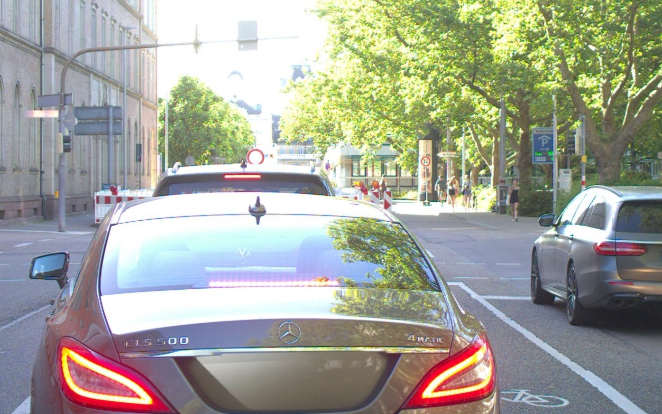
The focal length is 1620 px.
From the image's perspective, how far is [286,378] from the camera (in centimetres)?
575

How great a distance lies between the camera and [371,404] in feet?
18.8

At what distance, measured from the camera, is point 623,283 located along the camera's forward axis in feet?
51.9

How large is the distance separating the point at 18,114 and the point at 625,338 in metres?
36.4

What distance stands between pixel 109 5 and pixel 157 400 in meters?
64.0

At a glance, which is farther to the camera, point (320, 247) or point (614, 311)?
point (614, 311)

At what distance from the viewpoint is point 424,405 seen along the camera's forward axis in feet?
18.1

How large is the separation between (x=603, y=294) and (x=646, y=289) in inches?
18.7

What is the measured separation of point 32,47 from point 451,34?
20.6 m

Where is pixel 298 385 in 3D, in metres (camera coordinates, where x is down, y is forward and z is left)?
(0.62, 5.73, 0.11)

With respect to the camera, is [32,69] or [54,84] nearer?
[32,69]

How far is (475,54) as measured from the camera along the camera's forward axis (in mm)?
66068

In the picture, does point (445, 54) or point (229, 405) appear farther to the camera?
point (445, 54)

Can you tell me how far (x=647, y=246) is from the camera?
15.9 m

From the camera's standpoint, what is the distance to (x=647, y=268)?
16.1m

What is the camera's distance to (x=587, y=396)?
37.5 ft

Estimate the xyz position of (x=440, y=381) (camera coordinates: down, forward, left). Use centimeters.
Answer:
(62, 582, -39)

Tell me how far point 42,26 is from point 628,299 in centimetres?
4020

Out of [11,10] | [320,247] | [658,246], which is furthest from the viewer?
[11,10]

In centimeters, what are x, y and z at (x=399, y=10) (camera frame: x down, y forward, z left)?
(-863, 7192, -304)

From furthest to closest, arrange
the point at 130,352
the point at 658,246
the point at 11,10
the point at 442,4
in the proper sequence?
the point at 442,4, the point at 11,10, the point at 658,246, the point at 130,352

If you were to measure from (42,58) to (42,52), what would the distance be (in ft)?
0.76

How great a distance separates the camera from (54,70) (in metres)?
56.2
